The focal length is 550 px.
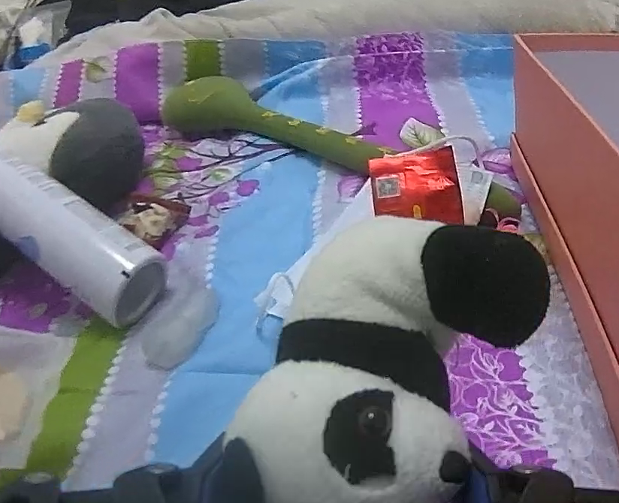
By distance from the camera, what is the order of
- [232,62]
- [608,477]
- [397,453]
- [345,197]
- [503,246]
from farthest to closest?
[232,62], [345,197], [608,477], [503,246], [397,453]

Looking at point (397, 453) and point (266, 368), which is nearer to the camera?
point (397, 453)

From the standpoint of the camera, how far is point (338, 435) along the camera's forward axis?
0.106 meters

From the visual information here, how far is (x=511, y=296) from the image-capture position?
0.123m

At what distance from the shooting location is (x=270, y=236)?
408 millimetres

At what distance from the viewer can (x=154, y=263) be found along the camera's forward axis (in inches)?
14.28

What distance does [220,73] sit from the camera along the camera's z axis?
67.5cm

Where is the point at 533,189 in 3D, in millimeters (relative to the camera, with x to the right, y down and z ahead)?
(155, -46, 367)

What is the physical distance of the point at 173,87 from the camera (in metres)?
0.677

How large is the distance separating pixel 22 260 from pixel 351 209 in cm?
30.2

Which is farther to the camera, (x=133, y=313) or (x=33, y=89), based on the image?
(x=33, y=89)

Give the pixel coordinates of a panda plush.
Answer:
[368, 372]

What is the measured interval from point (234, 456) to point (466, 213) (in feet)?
0.925

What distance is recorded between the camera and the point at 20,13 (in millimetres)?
1610

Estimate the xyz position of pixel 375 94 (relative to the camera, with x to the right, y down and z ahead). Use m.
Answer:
(0.070, -0.172, 0.591)

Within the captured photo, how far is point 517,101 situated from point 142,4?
828 mm

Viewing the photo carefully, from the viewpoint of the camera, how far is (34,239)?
1.190 feet

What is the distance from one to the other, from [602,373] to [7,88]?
2.716 ft
